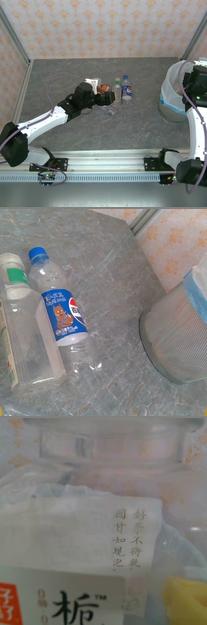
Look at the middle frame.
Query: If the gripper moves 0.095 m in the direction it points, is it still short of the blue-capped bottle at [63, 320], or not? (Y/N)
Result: Y.
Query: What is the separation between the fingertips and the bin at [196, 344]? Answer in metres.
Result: 0.330 m.
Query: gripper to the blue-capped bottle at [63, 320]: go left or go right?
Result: Left.
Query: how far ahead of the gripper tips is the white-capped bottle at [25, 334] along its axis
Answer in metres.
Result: 0.151 m.
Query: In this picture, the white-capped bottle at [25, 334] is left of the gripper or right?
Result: Left.
